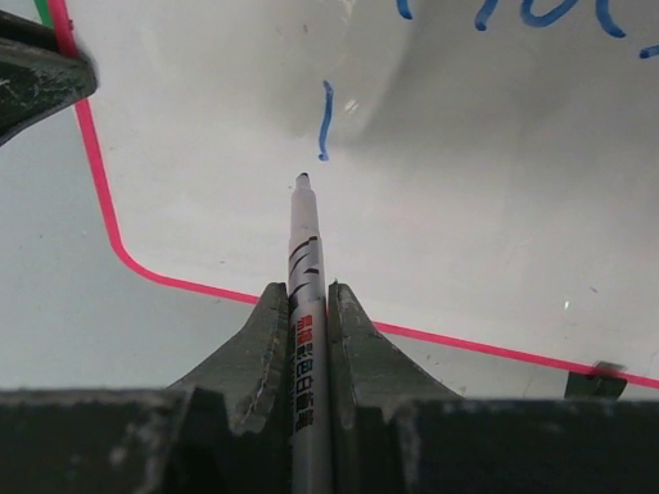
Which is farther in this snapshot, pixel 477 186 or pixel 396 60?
pixel 477 186

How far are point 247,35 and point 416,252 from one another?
111mm

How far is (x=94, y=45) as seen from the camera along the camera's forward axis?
0.599 feet

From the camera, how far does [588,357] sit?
0.27 m

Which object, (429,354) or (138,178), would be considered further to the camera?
(429,354)

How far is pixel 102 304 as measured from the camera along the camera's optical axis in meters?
0.30

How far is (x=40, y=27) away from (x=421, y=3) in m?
0.13

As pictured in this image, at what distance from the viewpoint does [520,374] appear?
0.974 feet

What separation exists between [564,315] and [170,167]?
181mm

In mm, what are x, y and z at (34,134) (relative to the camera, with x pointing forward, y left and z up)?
(303, 166, 64)

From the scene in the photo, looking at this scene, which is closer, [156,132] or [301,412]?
[301,412]

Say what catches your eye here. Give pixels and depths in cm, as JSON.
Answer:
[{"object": "single short stroke", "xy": [325, 122], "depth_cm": 19.2}, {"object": "marker", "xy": [305, 244], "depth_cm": 14.6}]

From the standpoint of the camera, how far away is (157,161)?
0.714 ft

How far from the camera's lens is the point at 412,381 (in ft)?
0.27

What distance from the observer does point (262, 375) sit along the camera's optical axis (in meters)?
0.09

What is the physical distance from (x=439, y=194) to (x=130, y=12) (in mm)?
124

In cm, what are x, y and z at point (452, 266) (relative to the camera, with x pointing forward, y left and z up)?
(23.6, -5.2, -0.8)

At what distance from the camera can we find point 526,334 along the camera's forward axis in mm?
262
